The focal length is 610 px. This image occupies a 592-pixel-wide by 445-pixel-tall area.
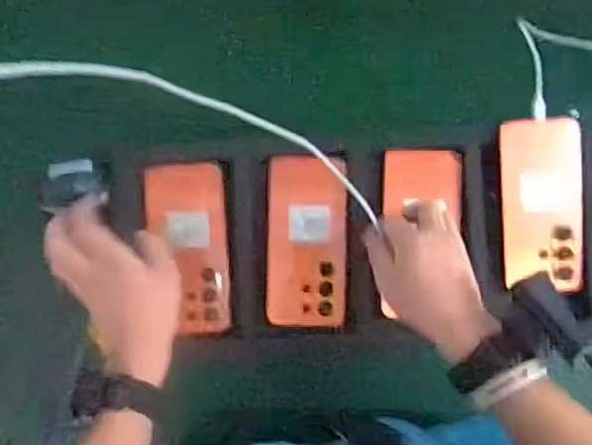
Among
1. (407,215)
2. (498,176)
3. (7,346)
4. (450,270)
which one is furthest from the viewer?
(7,346)

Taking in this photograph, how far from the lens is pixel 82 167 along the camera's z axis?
0.583 meters

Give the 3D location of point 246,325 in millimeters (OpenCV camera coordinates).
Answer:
(-49, 102, 610)

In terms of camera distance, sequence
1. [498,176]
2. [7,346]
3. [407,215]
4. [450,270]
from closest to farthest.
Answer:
[450,270] → [407,215] → [498,176] → [7,346]

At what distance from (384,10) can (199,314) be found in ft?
1.129

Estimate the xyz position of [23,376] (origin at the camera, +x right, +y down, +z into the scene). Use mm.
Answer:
(-329, 186, 738)

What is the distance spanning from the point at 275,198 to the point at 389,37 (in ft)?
0.625

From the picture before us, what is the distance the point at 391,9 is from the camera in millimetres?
578

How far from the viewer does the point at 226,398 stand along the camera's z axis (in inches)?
23.49

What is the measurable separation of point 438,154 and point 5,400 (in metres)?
0.574

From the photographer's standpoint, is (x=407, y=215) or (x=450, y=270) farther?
(x=407, y=215)

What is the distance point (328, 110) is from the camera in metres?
0.614

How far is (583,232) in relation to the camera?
607 mm

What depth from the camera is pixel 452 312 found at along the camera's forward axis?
0.468 meters

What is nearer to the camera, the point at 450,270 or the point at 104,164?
the point at 450,270

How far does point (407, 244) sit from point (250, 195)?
0.180 meters

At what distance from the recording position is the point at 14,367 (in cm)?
73.4

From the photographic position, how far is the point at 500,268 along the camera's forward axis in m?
0.615

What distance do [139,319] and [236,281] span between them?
0.136 metres

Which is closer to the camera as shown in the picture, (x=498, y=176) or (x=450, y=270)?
(x=450, y=270)

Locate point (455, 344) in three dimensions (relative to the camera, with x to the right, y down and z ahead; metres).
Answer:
(0.120, 0.092, 0.461)

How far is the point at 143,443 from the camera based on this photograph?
447mm

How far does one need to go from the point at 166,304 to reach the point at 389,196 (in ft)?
0.819
